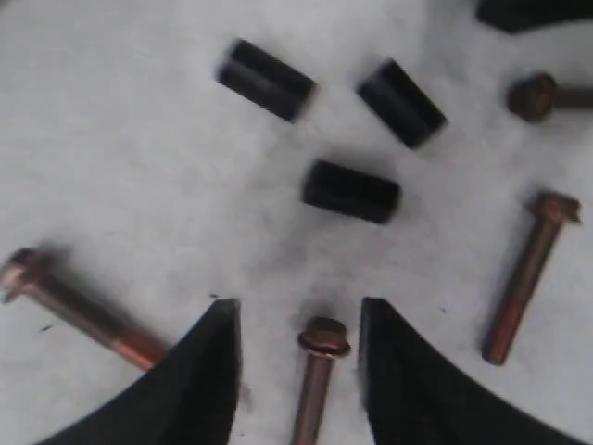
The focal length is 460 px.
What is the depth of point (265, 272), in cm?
18.1
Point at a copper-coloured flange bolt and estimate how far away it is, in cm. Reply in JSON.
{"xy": [532, 97], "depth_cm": 18.6}
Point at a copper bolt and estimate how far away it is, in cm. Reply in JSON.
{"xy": [25, 273], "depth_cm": 16.0}
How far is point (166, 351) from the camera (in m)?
0.17
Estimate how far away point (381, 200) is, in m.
0.17
